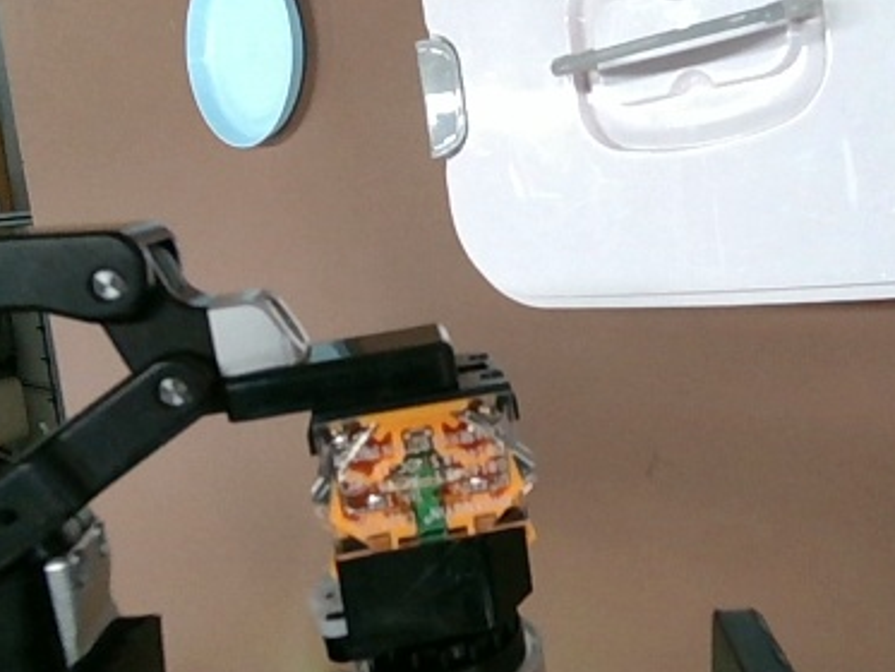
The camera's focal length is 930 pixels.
**Question:** How far does the camera sit from the switch at <425, 500>?
**Answer:** That's 150 millimetres.

**Question:** up/down in my cam frame to face the switch at <425, 500>
**Answer:** Direction: up.

